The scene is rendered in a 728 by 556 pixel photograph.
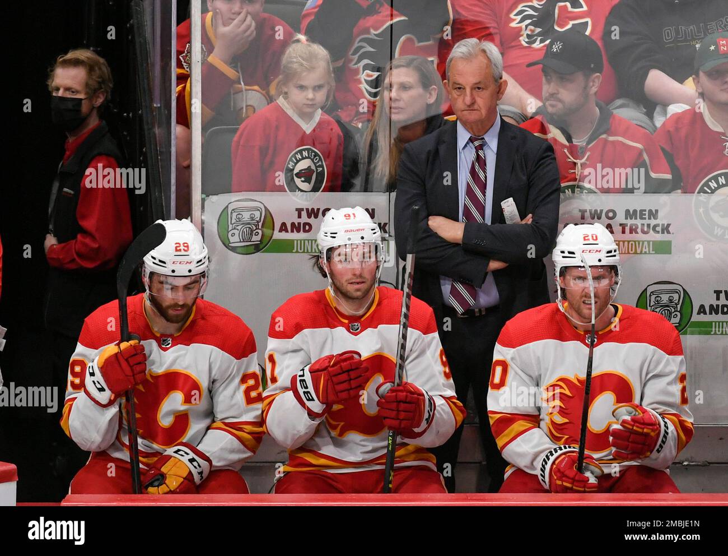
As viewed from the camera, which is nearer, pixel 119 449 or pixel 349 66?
pixel 119 449

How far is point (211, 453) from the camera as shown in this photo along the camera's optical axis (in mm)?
6555

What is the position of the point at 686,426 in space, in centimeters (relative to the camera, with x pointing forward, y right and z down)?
(664, 102, 47)

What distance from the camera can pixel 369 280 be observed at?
268 inches

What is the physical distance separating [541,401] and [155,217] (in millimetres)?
2369

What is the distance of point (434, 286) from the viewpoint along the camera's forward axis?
26.0ft

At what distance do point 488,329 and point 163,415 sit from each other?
5.24ft

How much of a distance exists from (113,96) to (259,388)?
227 centimetres

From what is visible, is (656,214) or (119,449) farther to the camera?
(656,214)

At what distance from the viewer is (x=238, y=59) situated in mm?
8562

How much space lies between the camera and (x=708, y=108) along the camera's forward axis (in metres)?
8.70

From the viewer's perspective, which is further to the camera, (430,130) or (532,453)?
(430,130)

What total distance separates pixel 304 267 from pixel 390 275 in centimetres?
35

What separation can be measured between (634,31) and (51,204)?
8.16 feet

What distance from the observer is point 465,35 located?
8.55 meters

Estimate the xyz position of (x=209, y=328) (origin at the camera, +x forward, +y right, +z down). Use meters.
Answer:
(6.84, -0.50, 0.16)

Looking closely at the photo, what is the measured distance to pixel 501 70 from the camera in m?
8.13

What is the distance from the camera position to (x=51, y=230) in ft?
28.2

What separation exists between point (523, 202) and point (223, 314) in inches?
56.7

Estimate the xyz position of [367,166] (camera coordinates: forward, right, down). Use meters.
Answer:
(8.61, 0.01, -0.46)

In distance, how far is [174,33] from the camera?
28.1 feet
